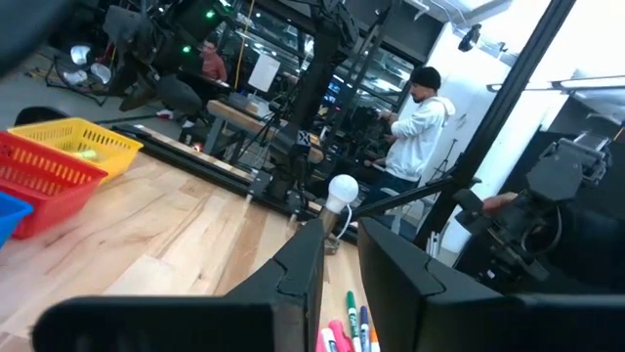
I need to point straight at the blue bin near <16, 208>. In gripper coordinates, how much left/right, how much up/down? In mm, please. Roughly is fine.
left: 277 mm and down: 65 mm

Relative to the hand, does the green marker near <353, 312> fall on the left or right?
right

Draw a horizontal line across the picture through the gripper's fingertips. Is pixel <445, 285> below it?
yes

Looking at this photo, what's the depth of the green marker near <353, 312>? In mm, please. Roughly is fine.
452 mm

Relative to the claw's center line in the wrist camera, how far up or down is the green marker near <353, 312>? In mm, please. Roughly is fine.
down: 278 mm

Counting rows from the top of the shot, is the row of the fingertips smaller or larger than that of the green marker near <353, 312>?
smaller

